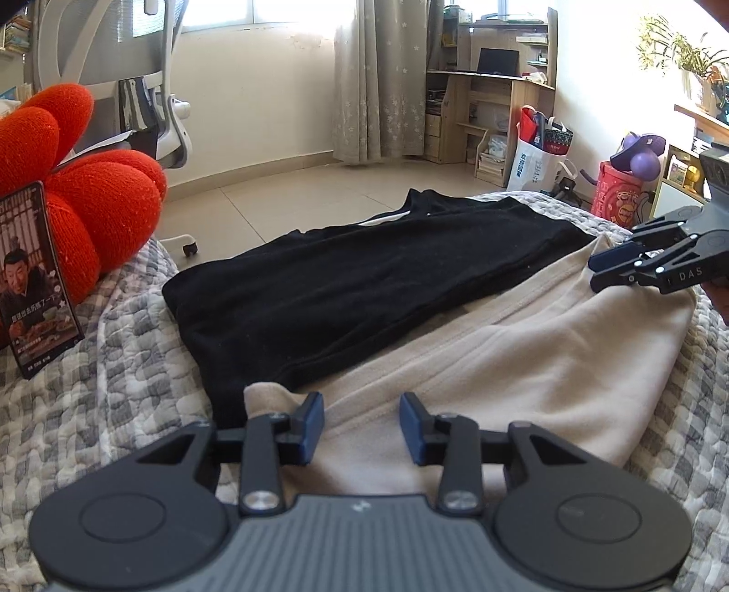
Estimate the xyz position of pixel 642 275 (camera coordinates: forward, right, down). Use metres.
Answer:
(0.200, 0.225, -0.036)

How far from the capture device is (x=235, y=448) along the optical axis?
0.292 ft

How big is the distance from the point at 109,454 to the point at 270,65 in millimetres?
2288

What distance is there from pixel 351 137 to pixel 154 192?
1936 millimetres

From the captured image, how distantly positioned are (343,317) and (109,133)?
853mm

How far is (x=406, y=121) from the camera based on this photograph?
81.89 inches

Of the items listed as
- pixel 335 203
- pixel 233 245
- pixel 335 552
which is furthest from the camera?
pixel 335 203

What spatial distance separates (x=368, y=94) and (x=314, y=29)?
2.045 ft

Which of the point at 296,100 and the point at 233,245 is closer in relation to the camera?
the point at 233,245

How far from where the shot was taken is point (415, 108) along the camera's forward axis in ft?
6.701

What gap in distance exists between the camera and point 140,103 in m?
0.632

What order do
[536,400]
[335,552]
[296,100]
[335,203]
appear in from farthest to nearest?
1. [296,100]
2. [335,203]
3. [536,400]
4. [335,552]

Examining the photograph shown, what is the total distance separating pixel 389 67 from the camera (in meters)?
1.766

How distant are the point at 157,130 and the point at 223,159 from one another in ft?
4.253

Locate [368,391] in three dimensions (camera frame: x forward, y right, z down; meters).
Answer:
(0.171, 0.005, 0.036)

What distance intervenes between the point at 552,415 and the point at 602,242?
247 millimetres

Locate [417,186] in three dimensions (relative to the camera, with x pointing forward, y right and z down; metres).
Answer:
(1.803, 0.324, -0.756)

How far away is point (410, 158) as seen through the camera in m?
2.346

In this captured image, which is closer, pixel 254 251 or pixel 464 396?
pixel 464 396

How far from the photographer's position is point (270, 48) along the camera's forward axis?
1.568 metres

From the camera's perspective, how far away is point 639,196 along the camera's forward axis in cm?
119.8

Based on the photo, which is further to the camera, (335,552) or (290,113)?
(290,113)

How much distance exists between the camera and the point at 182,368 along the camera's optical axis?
7.71 inches
